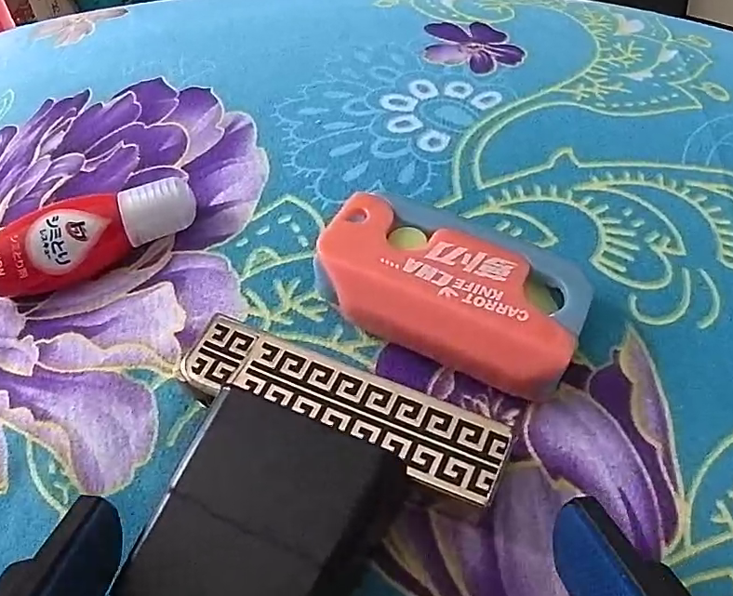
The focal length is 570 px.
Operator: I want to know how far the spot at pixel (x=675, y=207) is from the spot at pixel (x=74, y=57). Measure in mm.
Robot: 315 mm
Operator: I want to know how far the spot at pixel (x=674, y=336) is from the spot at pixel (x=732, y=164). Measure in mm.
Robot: 90 mm
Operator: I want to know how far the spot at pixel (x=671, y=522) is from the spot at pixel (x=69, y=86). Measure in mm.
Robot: 319 mm
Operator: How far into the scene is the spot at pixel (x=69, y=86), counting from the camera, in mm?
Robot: 260 mm
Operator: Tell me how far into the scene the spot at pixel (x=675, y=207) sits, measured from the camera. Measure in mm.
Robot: 170 mm
